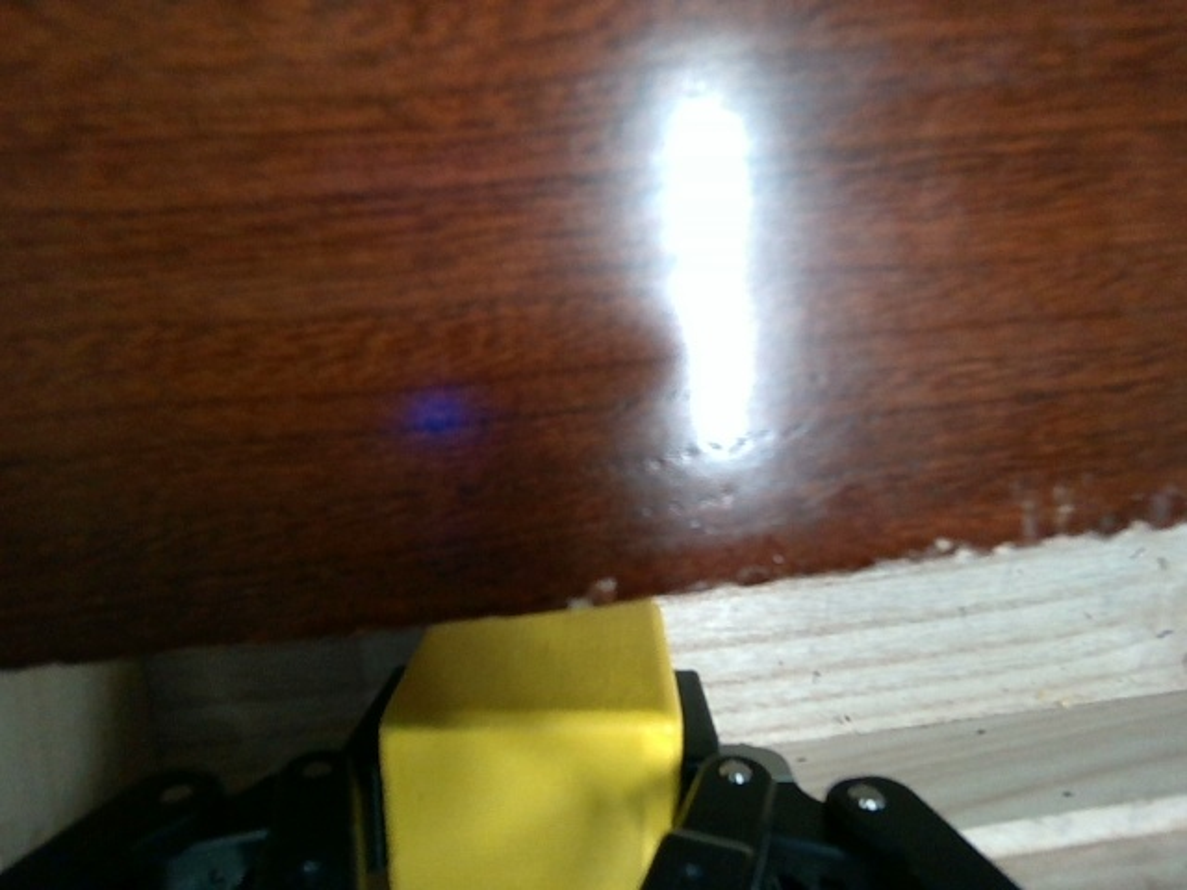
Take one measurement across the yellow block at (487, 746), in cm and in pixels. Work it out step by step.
Real span ≈ 4.9 cm
Opposite edges: (381, 746), (681, 746)
Span in pixels = 681 - 381 = 300 px
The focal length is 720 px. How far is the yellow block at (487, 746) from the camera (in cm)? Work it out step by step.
Distance = focal length * real span / span in pixels = 720 * 4.9 / 300 = 11.8 cm
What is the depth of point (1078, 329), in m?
0.091
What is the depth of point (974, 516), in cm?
9.2
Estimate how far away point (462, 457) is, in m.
0.082
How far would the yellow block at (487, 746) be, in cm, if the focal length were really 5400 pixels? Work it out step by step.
Distance = focal length * real span / span in pixels = 5400 * 4.9 / 300 = 88.2 cm
